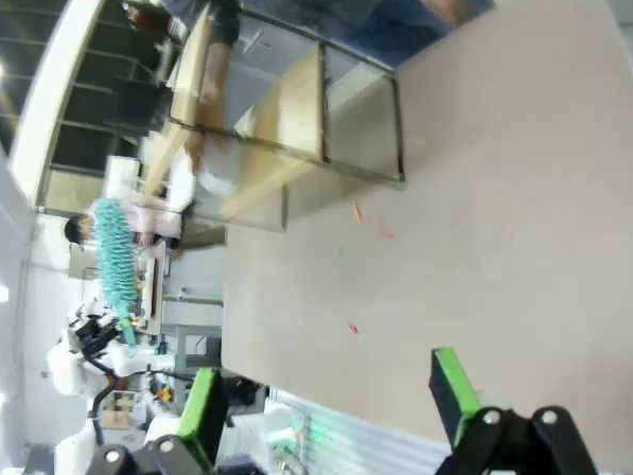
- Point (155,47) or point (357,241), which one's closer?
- Point (357,241).
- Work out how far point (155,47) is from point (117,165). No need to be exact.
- About 2.14 m.
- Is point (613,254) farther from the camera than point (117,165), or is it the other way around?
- Point (117,165).
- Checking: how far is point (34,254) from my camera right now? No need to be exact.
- About 4.42 m.
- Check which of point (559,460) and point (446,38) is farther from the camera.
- Point (446,38).
